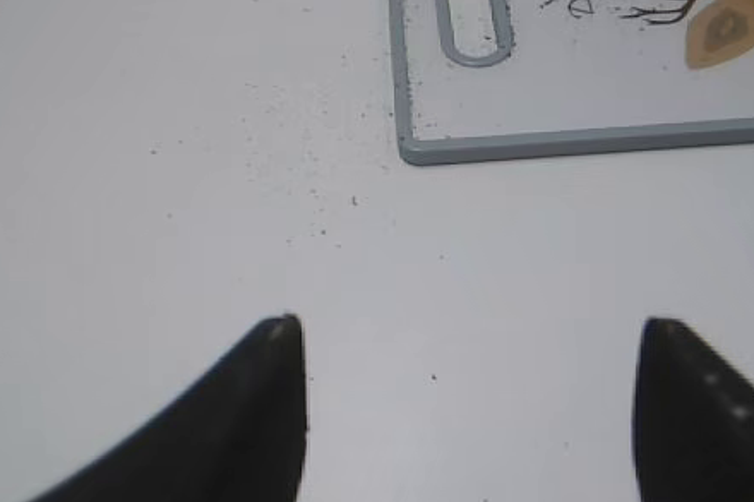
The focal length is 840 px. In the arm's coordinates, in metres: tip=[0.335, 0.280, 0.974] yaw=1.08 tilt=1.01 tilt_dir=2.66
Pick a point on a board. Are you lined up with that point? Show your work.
Board: pixel (417, 28)
Where the gripper would land if it went straight down: below the picture
Error right in the picture ≈ -0.027 m
Error up in the picture ≈ 0.301 m
Picture right, in the arm's axes = (cos(yaw), sin(yaw)) = (cos(1.08), sin(1.08)) = (0.471, 0.882)
Picture up, in the arm's axes = (-sin(yaw), cos(yaw)) = (-0.882, 0.471)
Move = error right × picture right + error up × picture up = -0.027 × (0.471, 0.882) + 0.301 × (-0.882, 0.471) = (-0.278, 0.118) m
Target = tip + move = (0.335, 0.280) + (-0.278, 0.118) = (0.057, 0.398) m
Distance to move = √((-0.278)² + 0.118²) = 0.302 m
Lined up (within 0.02 m)? 0.302 ≥ 0.02, so no
